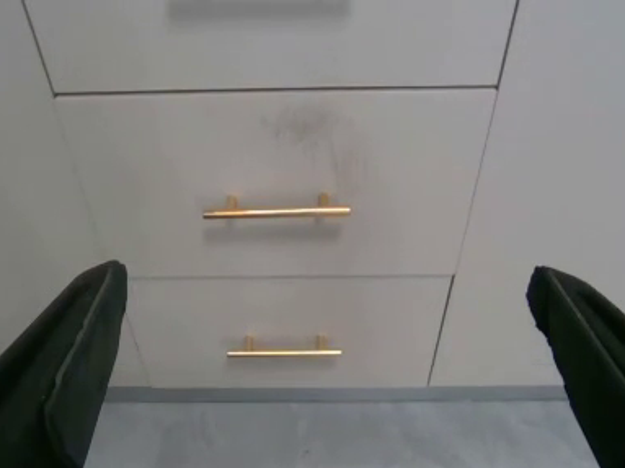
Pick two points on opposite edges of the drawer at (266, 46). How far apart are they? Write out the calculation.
True size: about 40.2 cm
Endpoints: (39, 46), (505, 46)
Size in the image = 505 - 39 = 466 px
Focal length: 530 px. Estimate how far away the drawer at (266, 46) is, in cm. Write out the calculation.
Depth = focal length * true size / size in the image = 530 * 40.2 / 466 = 45.7 cm
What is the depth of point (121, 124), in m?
0.506
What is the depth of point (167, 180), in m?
0.550
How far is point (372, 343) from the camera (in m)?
0.737
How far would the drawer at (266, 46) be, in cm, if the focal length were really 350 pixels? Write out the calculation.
Depth = focal length * true size / size in the image = 350 * 40.2 / 466 = 30.2 cm
